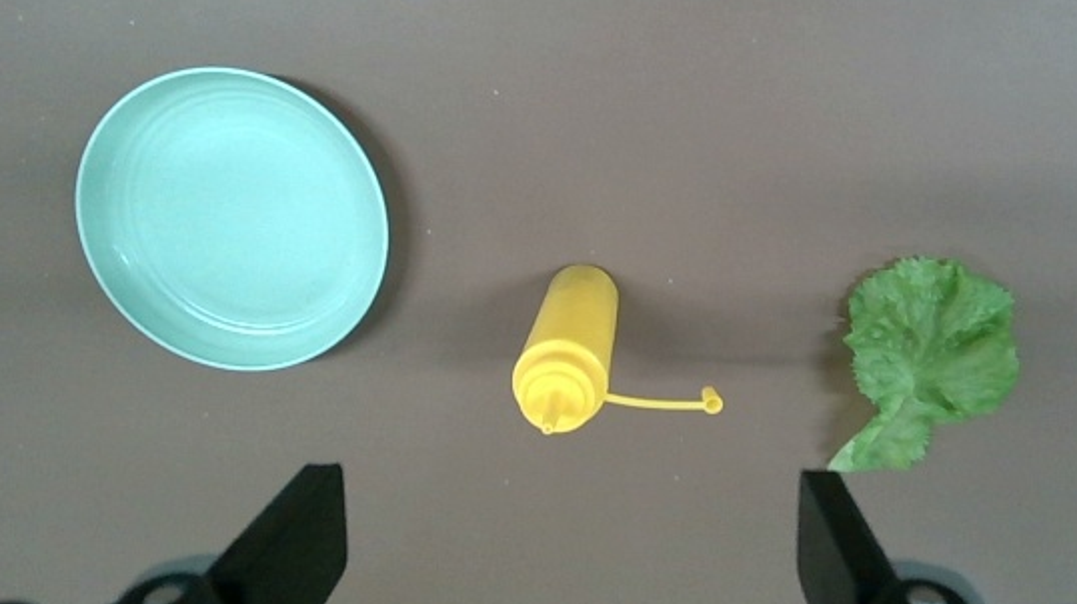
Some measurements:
Seen from the camera, the offset of the mint-green plate at (231, 203) from the yellow squeeze bottle at (565, 363) is 0.228 meters left, 0.077 meters up and 0.129 meters forward.
In this picture, the mint-green plate at (231, 203) is positioned, with respect to the lettuce, to the left.
The vertical direction in the picture that takes the mint-green plate at (231, 203) to the lettuce is down.
